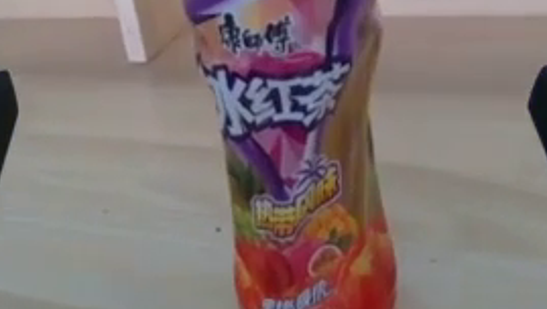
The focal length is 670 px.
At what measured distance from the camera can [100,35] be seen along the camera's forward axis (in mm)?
594

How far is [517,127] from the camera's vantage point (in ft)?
1.235

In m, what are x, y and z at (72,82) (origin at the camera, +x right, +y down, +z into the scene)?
(-0.161, -0.058, 0.517)

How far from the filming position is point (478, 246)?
1.000ft

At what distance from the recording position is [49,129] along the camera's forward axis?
456 mm

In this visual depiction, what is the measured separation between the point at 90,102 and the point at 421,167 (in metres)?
0.253

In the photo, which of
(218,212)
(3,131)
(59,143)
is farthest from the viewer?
(59,143)

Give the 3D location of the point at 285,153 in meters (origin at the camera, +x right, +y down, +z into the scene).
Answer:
(0.003, -0.001, 0.215)

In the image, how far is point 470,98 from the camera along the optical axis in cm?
40.7

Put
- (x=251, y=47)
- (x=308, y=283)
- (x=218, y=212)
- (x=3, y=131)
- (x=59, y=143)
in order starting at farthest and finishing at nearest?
(x=59, y=143) > (x=218, y=212) > (x=308, y=283) > (x=251, y=47) > (x=3, y=131)

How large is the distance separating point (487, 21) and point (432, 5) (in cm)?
4.3

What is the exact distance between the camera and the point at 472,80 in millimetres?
425

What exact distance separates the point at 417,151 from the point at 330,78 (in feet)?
0.596

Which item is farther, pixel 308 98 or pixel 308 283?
pixel 308 283

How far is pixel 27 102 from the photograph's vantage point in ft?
1.644

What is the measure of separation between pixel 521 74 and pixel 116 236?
26.8 cm

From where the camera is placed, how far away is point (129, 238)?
0.342 m

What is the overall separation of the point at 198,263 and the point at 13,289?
9.2 centimetres

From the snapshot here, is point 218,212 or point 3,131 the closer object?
point 3,131

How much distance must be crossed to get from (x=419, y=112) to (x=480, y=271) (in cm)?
13.2

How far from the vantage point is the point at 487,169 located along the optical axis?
1.145 feet

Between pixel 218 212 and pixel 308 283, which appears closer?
pixel 308 283

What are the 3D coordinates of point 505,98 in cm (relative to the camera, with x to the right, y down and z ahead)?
(13.8, -3.4, 40.4)
